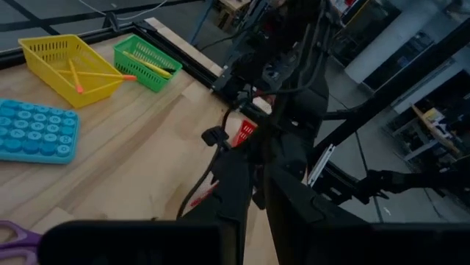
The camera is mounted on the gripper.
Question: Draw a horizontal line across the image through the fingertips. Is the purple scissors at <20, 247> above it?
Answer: No

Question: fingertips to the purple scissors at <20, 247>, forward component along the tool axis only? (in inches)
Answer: 5.0 inches

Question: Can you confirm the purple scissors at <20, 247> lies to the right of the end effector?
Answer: No

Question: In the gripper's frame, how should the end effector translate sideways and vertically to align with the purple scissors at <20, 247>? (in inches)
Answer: Left 10.9 inches / down 6.8 inches

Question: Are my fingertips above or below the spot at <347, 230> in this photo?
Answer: Above

